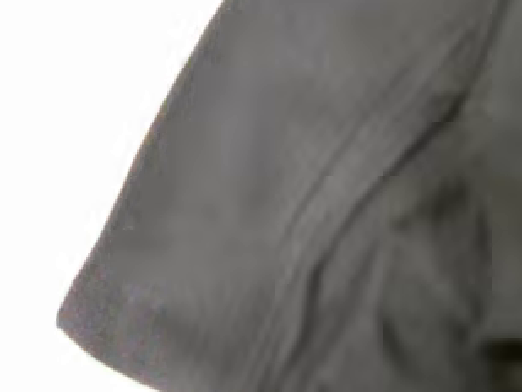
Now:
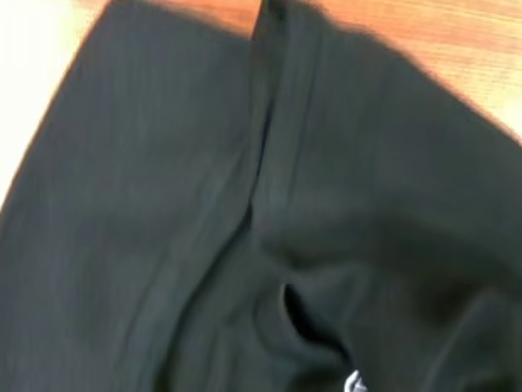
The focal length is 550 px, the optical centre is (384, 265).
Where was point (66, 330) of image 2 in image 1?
[233, 199]
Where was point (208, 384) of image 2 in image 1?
[360, 289]
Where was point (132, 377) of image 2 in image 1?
[288, 265]
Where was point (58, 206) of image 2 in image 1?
[253, 58]
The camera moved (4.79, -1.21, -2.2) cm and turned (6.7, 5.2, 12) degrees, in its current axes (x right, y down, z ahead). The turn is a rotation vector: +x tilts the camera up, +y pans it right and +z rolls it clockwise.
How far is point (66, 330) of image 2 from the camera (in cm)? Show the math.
Match in image 1: (233, 199)
Lens distortion: small
Corrected for the turn = (233, 199) rotated by (-6.7, -5.2, -12) degrees = (175, 301)
Parallax in x = 175 - 66 = 109 px
Pixels from centre = 175 - 384 = -209 px
Depth = (focal length × move right - pixels from centre × move ahead) / parallax = (550 × 4.79 - (-209) × (-2.2)) / 109 = (2634.5 - 459.8) / 109 = 2174.7 / 109 = 20.0 cm
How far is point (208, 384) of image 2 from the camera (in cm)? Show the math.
Match in image 1: (360, 289)
Lens distortion: small
Corrected for the turn = (360, 289) rotated by (-6.7, -5.2, -12) degrees = (322, 364)
Parallax in x = 322 - 208 = 114 px
Pixels from centre = 322 - 384 = -62 px
Depth = (focal length × move right - pixels from centre × move ahead) / parallax = (550 × 4.79 - (-62) × (-2.2)) / 114 = (2634.5 - 136.4) / 114 = 2498.1 / 114 = 21.9 cm
